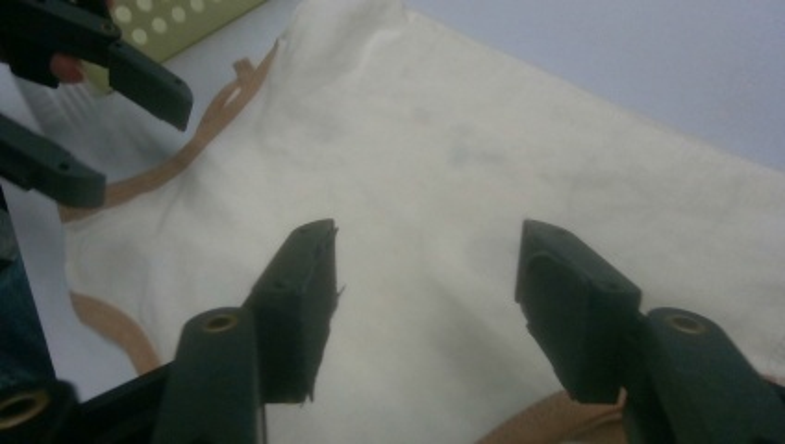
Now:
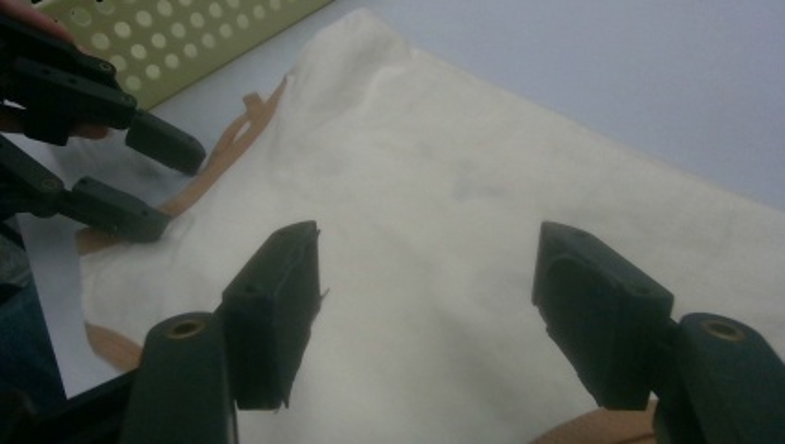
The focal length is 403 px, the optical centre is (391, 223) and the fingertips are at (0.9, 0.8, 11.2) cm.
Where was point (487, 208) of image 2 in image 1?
[484, 174]
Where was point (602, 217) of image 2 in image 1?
[603, 183]
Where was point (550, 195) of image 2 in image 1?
[550, 161]
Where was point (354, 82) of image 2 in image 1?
[348, 46]
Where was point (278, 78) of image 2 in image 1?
[270, 43]
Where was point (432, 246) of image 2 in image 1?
[427, 214]
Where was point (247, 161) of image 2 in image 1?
[236, 128]
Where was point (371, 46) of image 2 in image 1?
[366, 9]
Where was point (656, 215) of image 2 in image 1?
[660, 181]
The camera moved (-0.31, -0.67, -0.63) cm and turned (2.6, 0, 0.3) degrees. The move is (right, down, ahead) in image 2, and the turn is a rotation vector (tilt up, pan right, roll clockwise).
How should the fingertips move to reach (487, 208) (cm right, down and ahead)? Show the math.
In image 1: (484, 174)
Lens distortion: small
Corrected for the turn = (484, 174) rotated by (-2.6, 0, -0.3) degrees = (483, 192)
Parallax in y = 192 − 208 = -16 px
Pixels from centre = 192 − 223 = -31 px
Depth = (focal length × move down − pixels from centre × move ahead) ÷ parallax = (403 × (-0.67) − (-31) × (-0.63)) ÷ (-16) = (-270.01 − 19.53) ÷ (-16) = -289.54 ÷ (-16) = 18.1 cm
Right of the camera = (x − centre x) × depth ÷ focal length = (487 − 391) × 18.1 ÷ 403 = 4.3 cm
Down from the camera = (y − centre y) × depth ÷ focal length = (208 − 223) × 18.1 ÷ 403 = -0.7 cm
Offset = (right, down, depth) − fingertips = (4.3, -0.7, 18.1) − (0.9, 0.8, 11.2) = (3.4, -1.5, 6.9) cm
Between the fingers? no
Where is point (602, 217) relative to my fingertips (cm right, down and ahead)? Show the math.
In image 1: (603, 183)
Lens distortion: small
Corrected for the turn = (603, 183) rotated by (-2.6, 0, -0.3) degrees = (602, 200)
Parallax in y = 200 − 217 = -17 px
Pixels from centre = 200 − 223 = -23 px
Depth = (focal length × move down − pixels from centre × move ahead) ÷ parallax = (403 × (-0.67) − (-23) × (-0.63)) ÷ (-17) = (-270.01 − 14.49) ÷ (-17) = -284.5 ÷ (-17) = 16.7 cm
Right of the camera = (x − centre x) × depth ÷ focal length = (602 − 391) × 16.7 ÷ 403 = 8.7 cm
Down from the camera = (y − centre y) × depth ÷ focal length = (217 − 223) × 16.7 ÷ 403 = -0.2 cm
Offset = (right, down, depth) − fingertips = (8.7, -0.2, 16.7) − (0.9, 0.8, 11.2) = (7.8, -1.0, 5.5) cm
Between the fingers? no
